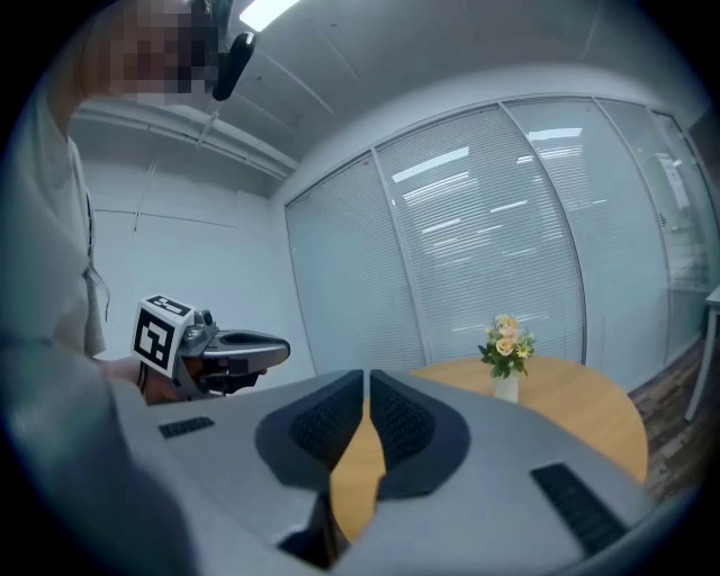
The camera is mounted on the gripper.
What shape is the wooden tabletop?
The wooden tabletop has a rounded shape.

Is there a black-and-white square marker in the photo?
Yes, there is a black-and-white square marker on the device at the left.

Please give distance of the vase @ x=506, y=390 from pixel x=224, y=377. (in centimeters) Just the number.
62.8

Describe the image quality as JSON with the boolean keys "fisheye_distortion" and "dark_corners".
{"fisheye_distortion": true, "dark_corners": true}

